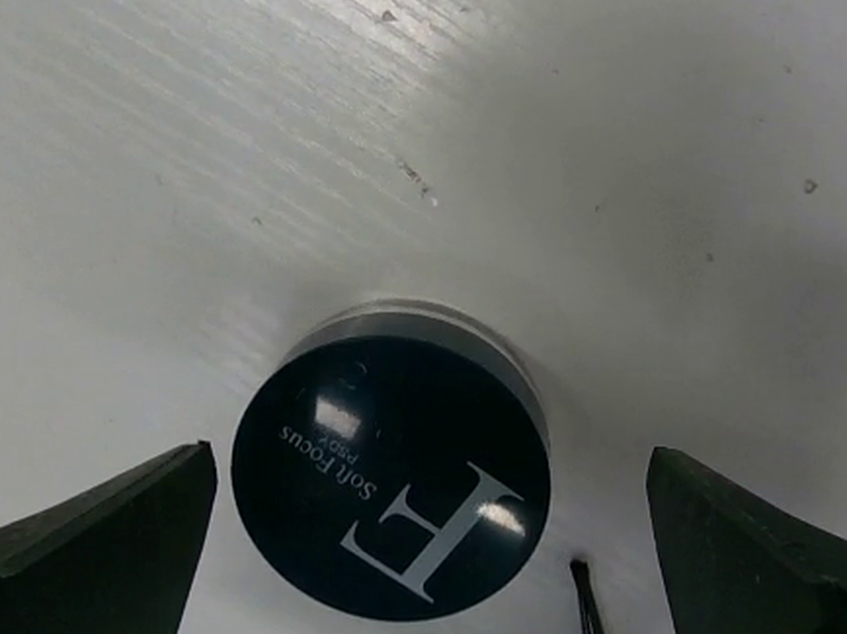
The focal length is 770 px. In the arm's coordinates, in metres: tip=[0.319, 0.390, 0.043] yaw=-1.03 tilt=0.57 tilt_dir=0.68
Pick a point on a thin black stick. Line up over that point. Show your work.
Thin black stick: pixel (592, 631)
Spot straight below the gripper: (426, 465)
Gap right in the picture ≈ 0.036 m
Gap up in the picture ≈ -0.055 m
Picture right, in the arm's axes = (cos(yaw), sin(yaw)) = (cos(-1.03), sin(-1.03)) = (0.515, -0.857)
Picture up, in the arm's axes = (-sin(yaw), cos(yaw)) = (0.857, 0.515)
Move = gap right × picture right + gap up × picture up = 0.036 × (0.515, -0.857) + (-0.055) × (0.857, 0.515) = (-0.029, -0.059) m
Goal = tip + move = (0.319, 0.390) + (-0.029, -0.059) = (0.290, 0.331) m
Length of the move = √((-0.029)² + (-0.059)²) = 0.066 m
Lined up to begin with (within 0.02 m)? 0.066 ≥ 0.02, so no
